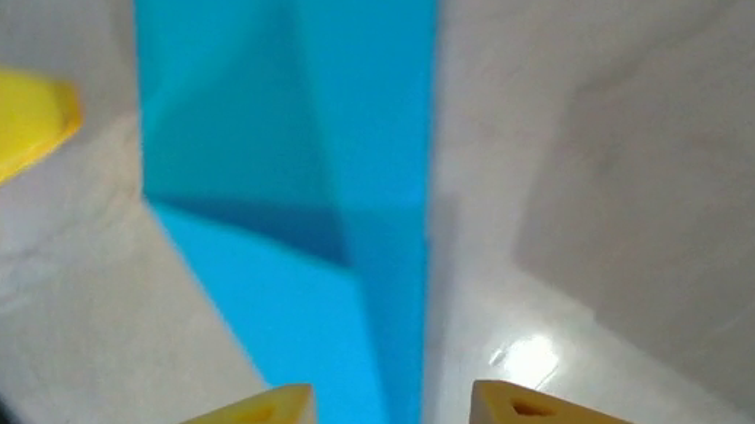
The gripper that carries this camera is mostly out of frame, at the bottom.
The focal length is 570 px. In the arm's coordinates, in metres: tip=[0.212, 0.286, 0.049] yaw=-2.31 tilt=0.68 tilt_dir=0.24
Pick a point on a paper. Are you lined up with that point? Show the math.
Paper: pixel (287, 67)
Where the gripper would land if lowered straight down: (487, 346)
Error right in the picture: about -0.054 m
Error up in the picture: about 0.063 m
Picture right, in the arm's axes = (cos(yaw), sin(yaw)) = (cos(-2.31), sin(-2.31)) = (-0.674, -0.739)
Picture up, in the arm's axes = (-sin(yaw), cos(yaw)) = (0.739, -0.674)
Move = error right * picture right + error up * picture up = -0.054 * (-0.674, -0.739) + 0.063 * (0.739, -0.674) = (0.083, -0.003) m
Goal = tip + move = (0.212, 0.286) + (0.083, -0.003) = (0.295, 0.283) m
Length of the move = sqrt(0.083^2 + (-0.003)^2) = 0.083 m
Lined up (within 0.02 m)? 0.083 >= 0.02, so no
